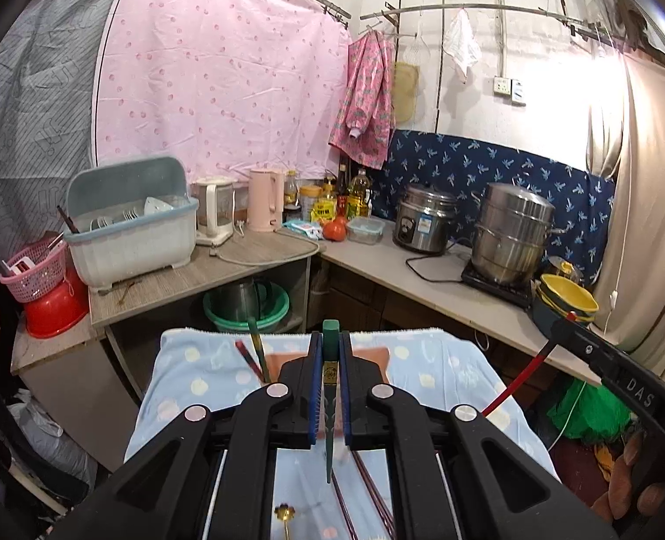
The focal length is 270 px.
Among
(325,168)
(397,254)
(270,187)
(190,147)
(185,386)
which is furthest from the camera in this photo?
(325,168)

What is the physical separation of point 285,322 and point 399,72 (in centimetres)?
144.3

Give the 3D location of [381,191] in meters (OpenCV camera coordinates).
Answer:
(0.274, -0.436, 1.443)

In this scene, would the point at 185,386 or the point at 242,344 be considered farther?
the point at 185,386

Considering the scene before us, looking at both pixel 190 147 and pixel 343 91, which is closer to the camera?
pixel 190 147

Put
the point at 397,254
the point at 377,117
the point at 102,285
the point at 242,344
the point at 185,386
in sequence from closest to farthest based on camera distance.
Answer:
the point at 242,344 < the point at 185,386 < the point at 102,285 < the point at 397,254 < the point at 377,117

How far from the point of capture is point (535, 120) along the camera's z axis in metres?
0.83

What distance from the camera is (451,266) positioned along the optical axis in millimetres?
992

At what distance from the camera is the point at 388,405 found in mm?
66

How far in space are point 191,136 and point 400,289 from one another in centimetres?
87.4

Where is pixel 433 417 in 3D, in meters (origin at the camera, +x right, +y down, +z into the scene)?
(0.029, 0.042, 0.065)

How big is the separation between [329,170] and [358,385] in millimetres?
1378

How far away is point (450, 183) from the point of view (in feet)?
3.74

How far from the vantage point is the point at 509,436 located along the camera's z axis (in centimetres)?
34.9

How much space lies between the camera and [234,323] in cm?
87.3

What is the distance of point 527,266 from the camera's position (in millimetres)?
732

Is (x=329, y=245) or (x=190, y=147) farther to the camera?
(x=329, y=245)

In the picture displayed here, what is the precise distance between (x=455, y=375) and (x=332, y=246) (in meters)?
0.68

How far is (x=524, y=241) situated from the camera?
69.0 centimetres

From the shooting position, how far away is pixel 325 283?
1171 millimetres

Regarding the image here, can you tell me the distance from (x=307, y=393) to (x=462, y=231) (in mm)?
1315

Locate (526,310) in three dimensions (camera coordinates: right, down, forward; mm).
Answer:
(665, 139, 737)

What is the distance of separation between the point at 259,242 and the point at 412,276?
1.790 ft
